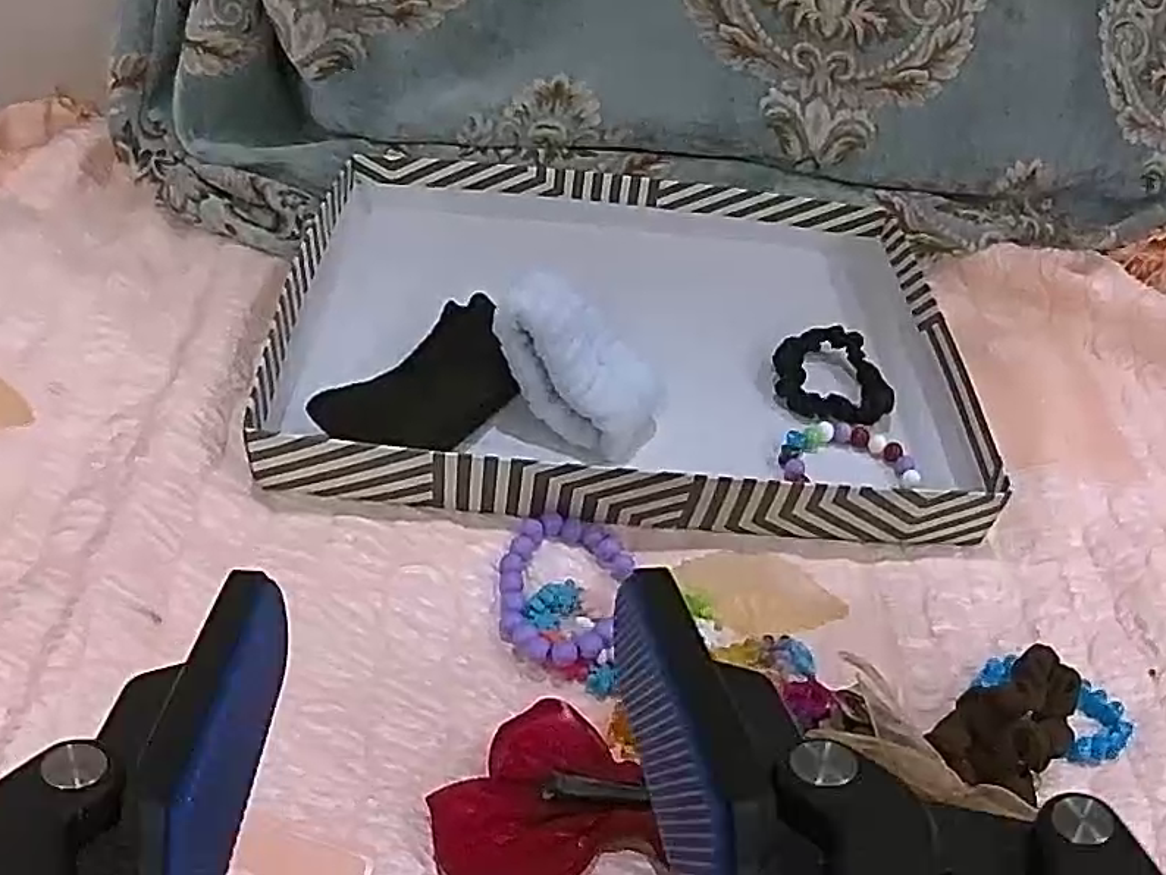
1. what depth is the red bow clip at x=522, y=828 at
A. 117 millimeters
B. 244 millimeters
B
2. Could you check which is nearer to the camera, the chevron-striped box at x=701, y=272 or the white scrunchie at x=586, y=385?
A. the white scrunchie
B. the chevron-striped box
A
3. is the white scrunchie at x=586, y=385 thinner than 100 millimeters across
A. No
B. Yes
B
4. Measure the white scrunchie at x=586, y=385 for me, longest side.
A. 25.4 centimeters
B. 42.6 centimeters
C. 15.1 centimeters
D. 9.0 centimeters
D
